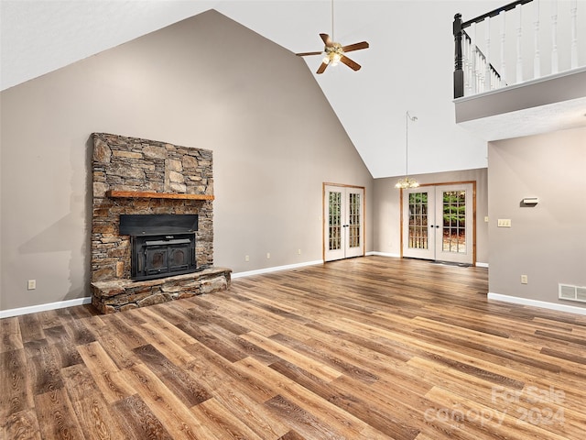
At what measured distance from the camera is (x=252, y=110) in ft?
21.4

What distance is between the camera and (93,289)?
429 centimetres

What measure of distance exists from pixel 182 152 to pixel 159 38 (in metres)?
1.88

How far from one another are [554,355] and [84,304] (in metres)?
5.59

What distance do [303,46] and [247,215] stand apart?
4077 mm

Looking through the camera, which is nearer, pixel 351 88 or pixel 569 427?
pixel 569 427

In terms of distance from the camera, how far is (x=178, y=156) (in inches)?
208

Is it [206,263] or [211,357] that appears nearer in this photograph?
[211,357]

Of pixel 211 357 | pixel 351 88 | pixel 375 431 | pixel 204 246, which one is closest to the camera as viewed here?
pixel 375 431

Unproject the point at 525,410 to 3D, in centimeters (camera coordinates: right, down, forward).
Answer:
(151, 124, 202)

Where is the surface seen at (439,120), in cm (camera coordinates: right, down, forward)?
(326, -221, 691)

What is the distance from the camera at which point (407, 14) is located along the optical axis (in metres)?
5.53

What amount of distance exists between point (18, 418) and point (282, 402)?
1.67 metres

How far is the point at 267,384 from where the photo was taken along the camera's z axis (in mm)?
2350

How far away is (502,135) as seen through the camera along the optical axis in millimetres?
4332

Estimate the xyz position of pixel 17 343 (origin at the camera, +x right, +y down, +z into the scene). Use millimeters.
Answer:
(-2755, 1233, 3102)

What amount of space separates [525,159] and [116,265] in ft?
20.1

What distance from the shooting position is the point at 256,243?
656 cm

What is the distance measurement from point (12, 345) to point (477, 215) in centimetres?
899

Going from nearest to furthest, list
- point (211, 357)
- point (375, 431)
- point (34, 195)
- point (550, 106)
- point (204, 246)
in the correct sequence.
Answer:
point (375, 431) < point (211, 357) < point (550, 106) < point (34, 195) < point (204, 246)

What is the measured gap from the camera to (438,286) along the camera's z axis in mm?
5531

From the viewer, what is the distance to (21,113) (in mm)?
3994

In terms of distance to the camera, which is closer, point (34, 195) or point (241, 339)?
point (241, 339)
